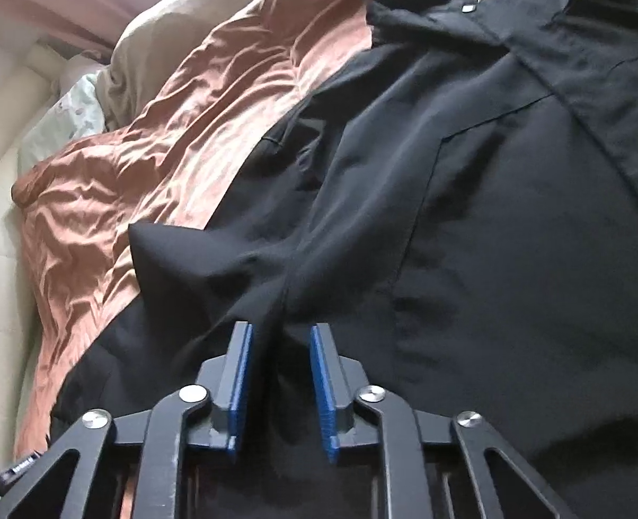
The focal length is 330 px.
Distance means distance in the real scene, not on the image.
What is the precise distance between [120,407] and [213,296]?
0.180 m

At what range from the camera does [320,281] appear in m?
0.200

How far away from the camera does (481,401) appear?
0.139m

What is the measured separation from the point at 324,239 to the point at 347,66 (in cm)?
21.4

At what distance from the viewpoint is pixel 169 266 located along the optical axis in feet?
0.897

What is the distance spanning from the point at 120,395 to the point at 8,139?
0.985 metres

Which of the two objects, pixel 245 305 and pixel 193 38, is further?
pixel 193 38

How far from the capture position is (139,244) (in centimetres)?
30.8

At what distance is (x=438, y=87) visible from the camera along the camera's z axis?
0.739 ft

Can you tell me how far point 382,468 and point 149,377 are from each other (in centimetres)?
28.5

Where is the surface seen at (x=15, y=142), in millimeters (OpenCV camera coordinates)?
(-945, -364, 654)

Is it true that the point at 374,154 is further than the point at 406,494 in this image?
Yes

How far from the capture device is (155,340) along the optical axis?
0.968 feet

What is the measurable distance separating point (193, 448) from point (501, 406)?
141 mm

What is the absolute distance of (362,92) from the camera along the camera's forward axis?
281mm

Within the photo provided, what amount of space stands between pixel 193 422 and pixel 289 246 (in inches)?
7.04

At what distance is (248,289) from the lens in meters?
0.230

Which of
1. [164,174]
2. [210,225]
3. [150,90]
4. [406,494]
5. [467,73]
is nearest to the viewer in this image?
[406,494]

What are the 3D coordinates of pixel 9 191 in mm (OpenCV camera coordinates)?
(-854, -183, 600)

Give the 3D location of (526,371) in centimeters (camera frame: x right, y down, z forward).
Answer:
(10.4, 5.5, 13.3)

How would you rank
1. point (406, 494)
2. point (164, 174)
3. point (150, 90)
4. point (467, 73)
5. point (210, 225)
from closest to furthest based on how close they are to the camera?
point (406, 494)
point (467, 73)
point (210, 225)
point (164, 174)
point (150, 90)

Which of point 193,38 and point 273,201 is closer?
point 273,201

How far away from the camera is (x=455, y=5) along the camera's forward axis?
25.8 centimetres
